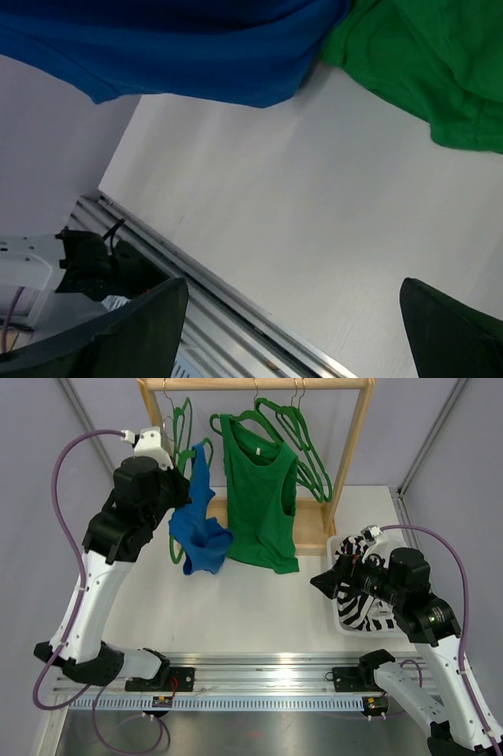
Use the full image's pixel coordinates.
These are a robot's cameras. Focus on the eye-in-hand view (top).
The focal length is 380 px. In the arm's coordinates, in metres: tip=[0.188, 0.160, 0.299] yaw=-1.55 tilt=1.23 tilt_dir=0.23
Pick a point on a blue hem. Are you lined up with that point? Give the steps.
Blue hem: at (177, 45)
Where the gripper would land if lowered straight down: (442, 324)
Gap right in the picture ≈ -0.170 m
Gap up in the picture ≈ 0.256 m
Picture right, in the arm's axes = (cos(yaw), sin(yaw)) = (cos(-1.55), sin(-1.55)) = (0.021, -1.000)
Picture up, in the arm's axes = (-sin(yaw), cos(yaw)) = (1.000, 0.021)
Move = gap right × picture right + gap up × picture up = -0.170 × (0.021, -1.000) + 0.256 × (1.000, 0.021) = (0.252, 0.175) m
Target = tip + move = (0.188, 0.160) + (0.252, 0.175) = (0.440, 0.335) m
Distance to move = √(0.252² + 0.175²) = 0.307 m
Lined up (within 0.02 m)? 0.307 ≥ 0.02, so no
